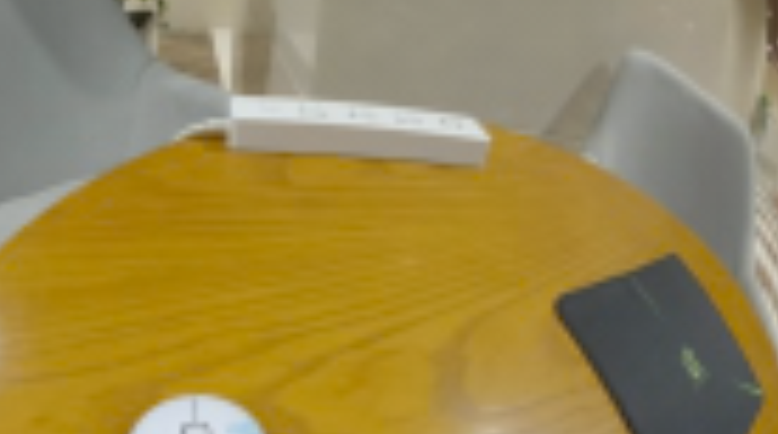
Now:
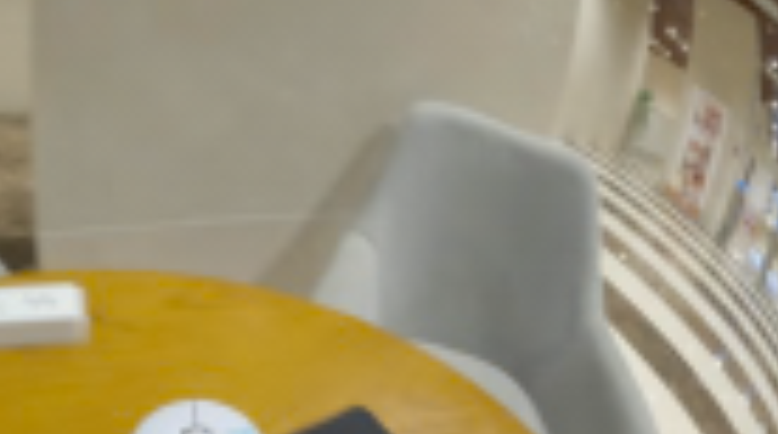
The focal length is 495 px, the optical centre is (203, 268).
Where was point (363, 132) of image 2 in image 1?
[586, 69]
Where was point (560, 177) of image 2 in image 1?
[733, 144]
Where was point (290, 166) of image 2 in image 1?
[530, 87]
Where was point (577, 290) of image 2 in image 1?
[739, 247]
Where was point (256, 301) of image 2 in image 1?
[585, 171]
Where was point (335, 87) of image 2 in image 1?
[569, 23]
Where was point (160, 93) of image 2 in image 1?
out of view
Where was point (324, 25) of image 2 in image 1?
out of view
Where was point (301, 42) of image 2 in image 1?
out of view
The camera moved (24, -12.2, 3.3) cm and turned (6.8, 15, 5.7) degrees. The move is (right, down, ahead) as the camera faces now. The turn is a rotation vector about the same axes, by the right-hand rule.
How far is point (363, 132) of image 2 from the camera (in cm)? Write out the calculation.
Same point in image 1: (586, 69)
Lens distortion: too large to triangulate
Depth by eye ≈ 98.2 cm
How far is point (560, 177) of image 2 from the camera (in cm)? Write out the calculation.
Same point in image 1: (733, 144)
Lens distortion: too large to triangulate
Depth by eye ≈ 80.8 cm
